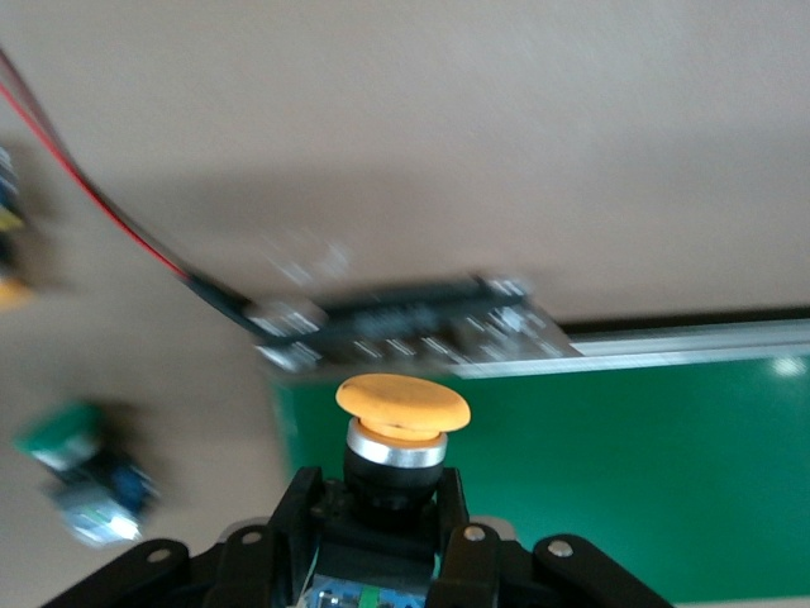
What is the length of the yellow-capped button near column 406, row 408 at its widest or tallest, whichever is longer? 1.5 inches
